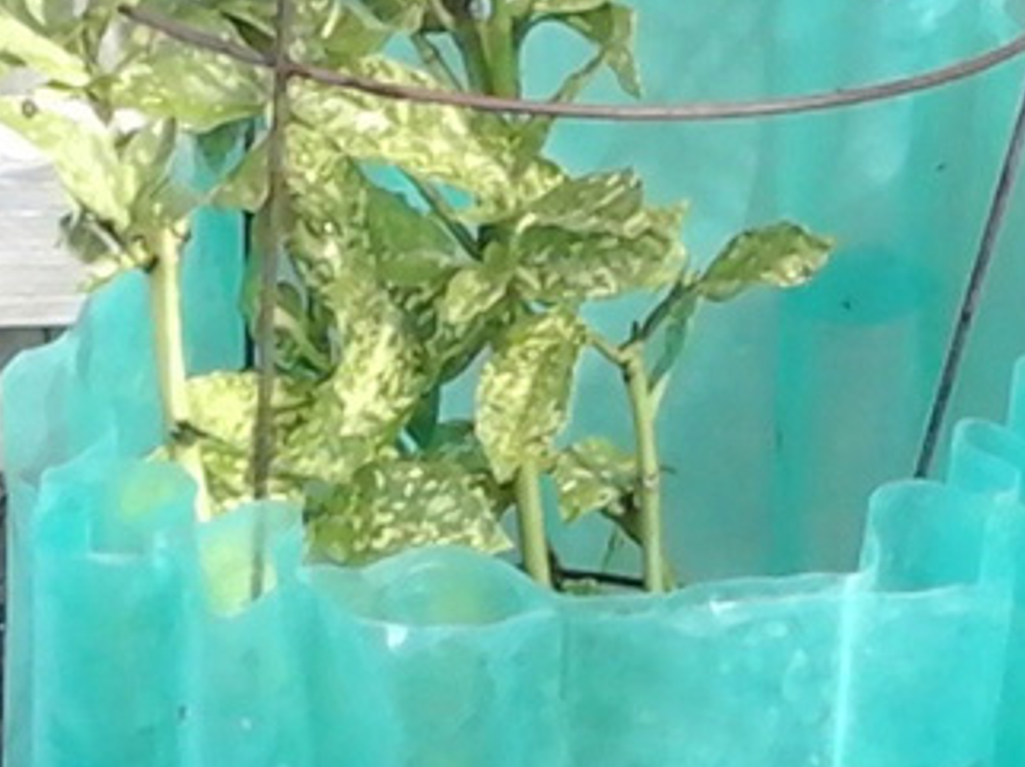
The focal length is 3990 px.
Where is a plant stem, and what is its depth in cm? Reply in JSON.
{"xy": [510, 90], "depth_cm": 131.2}
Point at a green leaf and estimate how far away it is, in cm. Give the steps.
Location: (415, 138)
Opposite edges: (297, 97), (517, 173)
Size in the image = √((517 − 297)² + (173 − 97)²) = 233 px
Physical size ≈ 7.3 cm
Depth = focal length × physical size ÷ size in the image = 3990 × 7.3 ÷ 233 = 125.0 cm
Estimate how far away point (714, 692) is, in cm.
119.9
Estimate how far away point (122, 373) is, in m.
1.365
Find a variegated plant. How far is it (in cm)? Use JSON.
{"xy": [342, 157], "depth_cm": 127.7}
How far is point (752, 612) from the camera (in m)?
1.193
